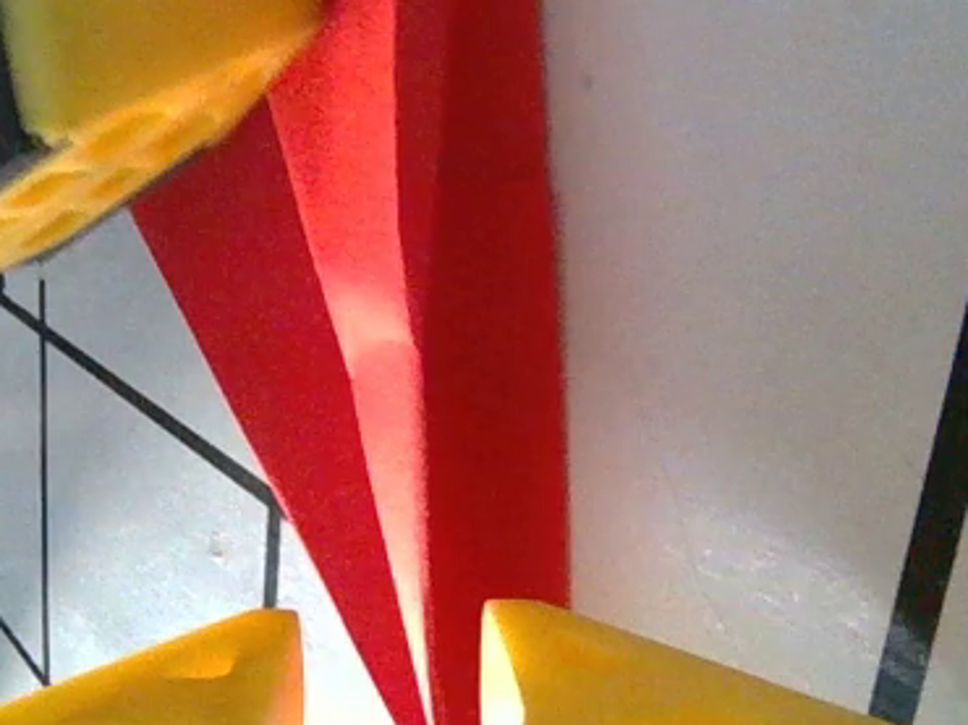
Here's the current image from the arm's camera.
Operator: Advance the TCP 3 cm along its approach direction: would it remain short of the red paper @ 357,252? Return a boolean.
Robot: True
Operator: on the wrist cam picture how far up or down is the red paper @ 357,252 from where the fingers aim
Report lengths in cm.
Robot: The gripper-frame vertical offset from the gripper line to the red paper @ 357,252 comes out to 1.8 cm up.
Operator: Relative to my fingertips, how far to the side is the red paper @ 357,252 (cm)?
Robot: The horizontal offset in the image from the tool tip to the red paper @ 357,252 is 0.3 cm left.
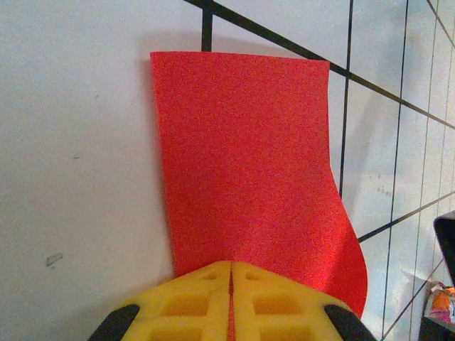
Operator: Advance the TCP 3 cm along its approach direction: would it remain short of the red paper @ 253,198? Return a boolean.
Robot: False
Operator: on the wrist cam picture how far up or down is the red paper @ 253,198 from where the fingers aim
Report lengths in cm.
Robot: The gripper-frame vertical offset from the gripper line to the red paper @ 253,198 comes out to 2.0 cm up.
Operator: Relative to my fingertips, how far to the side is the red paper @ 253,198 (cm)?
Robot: The horizontal offset in the image from the tool tip to the red paper @ 253,198 is 0.8 cm right.
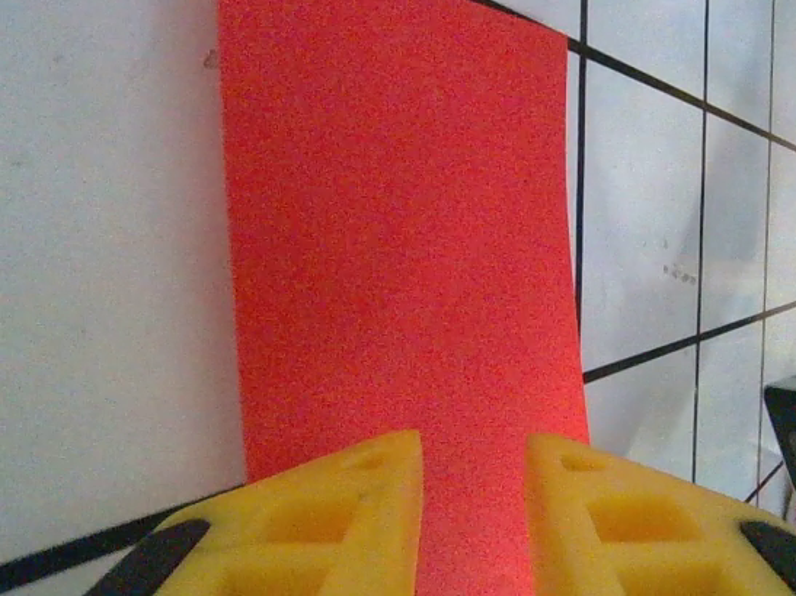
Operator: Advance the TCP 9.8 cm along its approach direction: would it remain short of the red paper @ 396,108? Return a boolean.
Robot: False
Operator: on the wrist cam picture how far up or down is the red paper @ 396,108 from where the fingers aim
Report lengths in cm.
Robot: The gripper-frame vertical offset from the gripper line to the red paper @ 396,108 comes out to 4.6 cm up.
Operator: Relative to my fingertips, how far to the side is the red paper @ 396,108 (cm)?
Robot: The horizontal offset in the image from the tool tip to the red paper @ 396,108 is 1.5 cm left.
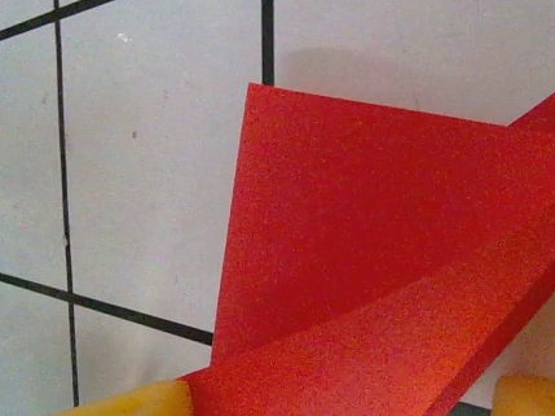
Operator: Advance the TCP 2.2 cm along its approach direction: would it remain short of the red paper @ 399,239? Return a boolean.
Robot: False
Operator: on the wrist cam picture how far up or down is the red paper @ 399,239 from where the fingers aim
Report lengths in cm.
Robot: The gripper-frame vertical offset from the gripper line to the red paper @ 399,239 comes out to 2.9 cm up.
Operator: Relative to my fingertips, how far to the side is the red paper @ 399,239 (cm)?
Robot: The horizontal offset in the image from the tool tip to the red paper @ 399,239 is 1.0 cm right.
